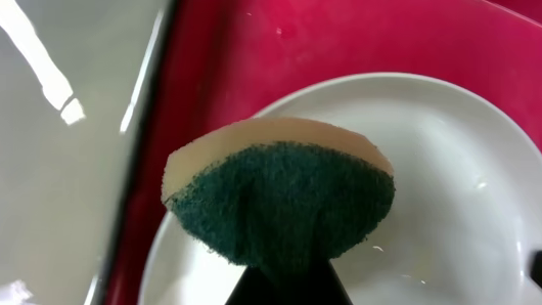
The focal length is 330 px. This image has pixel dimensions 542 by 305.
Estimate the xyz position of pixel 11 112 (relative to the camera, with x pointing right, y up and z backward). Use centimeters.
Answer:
(-9.2, 1.4, -12.2)

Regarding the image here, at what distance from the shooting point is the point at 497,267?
0.167 metres

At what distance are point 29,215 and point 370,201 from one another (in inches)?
4.85

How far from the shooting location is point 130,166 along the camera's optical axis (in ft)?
0.429

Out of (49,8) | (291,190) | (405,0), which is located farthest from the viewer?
(405,0)

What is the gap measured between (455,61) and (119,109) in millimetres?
151

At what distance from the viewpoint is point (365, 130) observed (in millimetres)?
147

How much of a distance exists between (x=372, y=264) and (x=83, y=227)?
123mm

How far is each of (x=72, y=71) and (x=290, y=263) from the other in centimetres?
10.7

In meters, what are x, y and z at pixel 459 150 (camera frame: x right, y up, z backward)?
(0.093, 0.001, -0.156)

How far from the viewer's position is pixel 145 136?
0.429ft

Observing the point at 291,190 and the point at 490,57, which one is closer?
the point at 291,190

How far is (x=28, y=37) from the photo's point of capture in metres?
0.121

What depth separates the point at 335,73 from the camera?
0.143 m

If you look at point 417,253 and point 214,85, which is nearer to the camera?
point 214,85

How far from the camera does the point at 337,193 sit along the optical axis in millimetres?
72

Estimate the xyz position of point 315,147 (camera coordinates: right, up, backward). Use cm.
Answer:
(1.0, 0.1, -7.1)

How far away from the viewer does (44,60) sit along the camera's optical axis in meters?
0.123

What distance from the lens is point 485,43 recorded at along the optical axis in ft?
0.510

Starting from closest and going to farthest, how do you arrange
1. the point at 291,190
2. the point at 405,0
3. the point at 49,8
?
the point at 291,190
the point at 49,8
the point at 405,0

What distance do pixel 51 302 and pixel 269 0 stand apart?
5.68 inches

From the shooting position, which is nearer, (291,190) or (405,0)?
(291,190)
